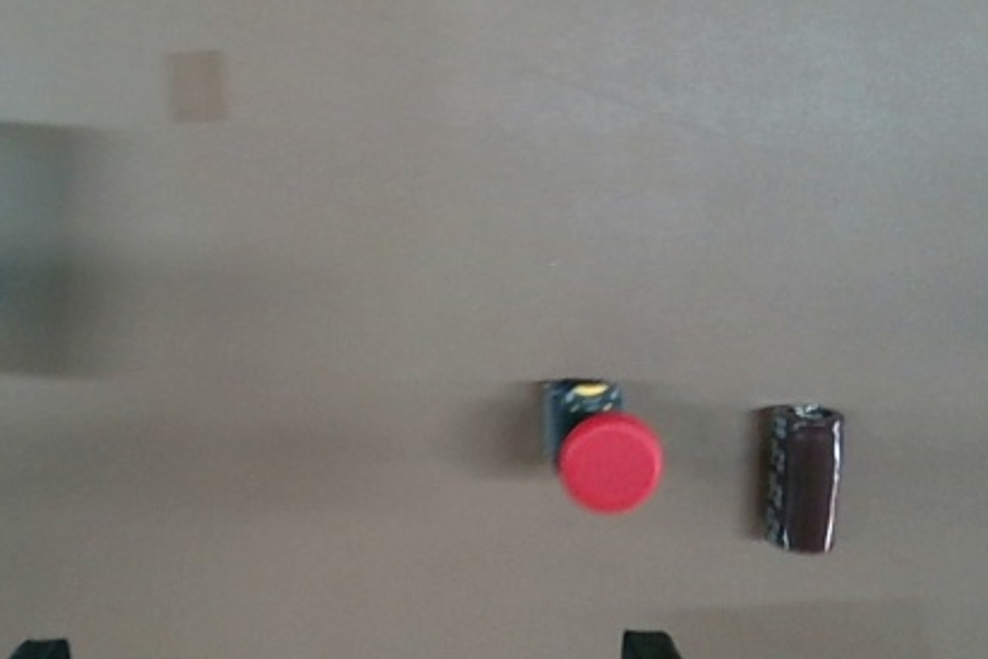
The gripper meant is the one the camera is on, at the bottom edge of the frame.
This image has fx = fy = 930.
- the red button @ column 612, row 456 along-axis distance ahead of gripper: 18.1 cm
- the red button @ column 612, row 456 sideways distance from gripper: right by 8.5 cm
